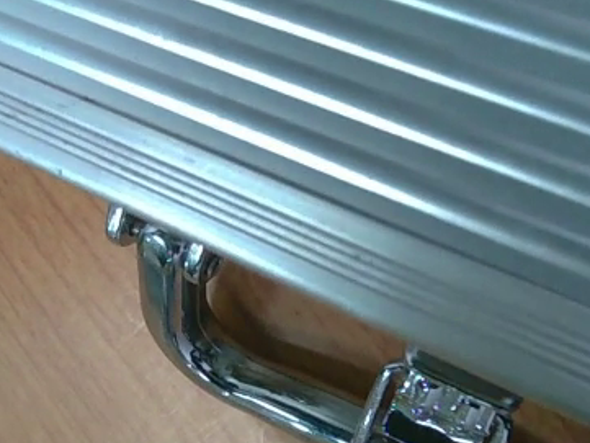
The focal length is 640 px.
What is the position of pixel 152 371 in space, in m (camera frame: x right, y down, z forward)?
(-0.029, 0.031, 0.132)

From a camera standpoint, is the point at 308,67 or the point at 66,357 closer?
the point at 308,67

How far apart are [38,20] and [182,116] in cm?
1.8

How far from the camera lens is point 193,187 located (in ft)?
0.203

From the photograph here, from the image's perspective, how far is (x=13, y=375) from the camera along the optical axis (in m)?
0.143

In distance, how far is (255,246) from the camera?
62 mm

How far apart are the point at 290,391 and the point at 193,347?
0.062ft

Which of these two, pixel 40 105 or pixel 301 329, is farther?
pixel 301 329

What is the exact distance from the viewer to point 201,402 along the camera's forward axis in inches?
5.05

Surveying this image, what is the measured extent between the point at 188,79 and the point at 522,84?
0.031m

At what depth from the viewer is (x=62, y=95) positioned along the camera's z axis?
0.209ft

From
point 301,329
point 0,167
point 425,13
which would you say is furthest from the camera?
point 0,167

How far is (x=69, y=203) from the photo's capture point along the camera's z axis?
0.444 feet

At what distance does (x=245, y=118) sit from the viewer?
6.1 cm

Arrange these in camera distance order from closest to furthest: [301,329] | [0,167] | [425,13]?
1. [425,13]
2. [301,329]
3. [0,167]

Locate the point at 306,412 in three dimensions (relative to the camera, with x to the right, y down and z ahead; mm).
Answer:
(2, 33, 110)

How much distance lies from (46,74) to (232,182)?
22mm

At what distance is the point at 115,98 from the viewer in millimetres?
63

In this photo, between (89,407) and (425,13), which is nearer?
(425,13)

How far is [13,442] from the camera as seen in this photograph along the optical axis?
0.144 metres

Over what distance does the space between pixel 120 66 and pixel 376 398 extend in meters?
0.063

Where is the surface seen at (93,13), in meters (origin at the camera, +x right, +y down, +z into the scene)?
(-0.020, -0.021, 0.063)

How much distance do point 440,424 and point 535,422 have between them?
2.5cm
